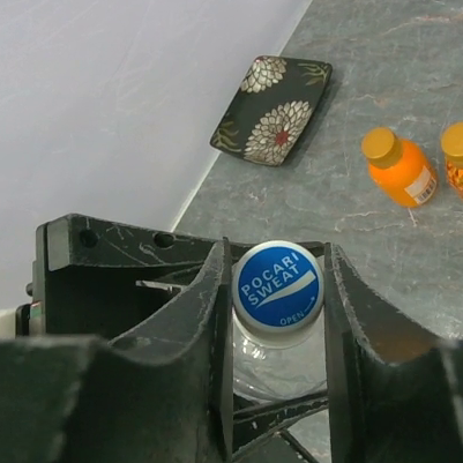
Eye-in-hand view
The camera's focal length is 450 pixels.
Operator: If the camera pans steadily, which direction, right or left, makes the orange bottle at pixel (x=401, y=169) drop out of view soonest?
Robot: Left.
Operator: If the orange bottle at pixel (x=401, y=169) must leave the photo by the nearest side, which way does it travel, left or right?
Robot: Right.
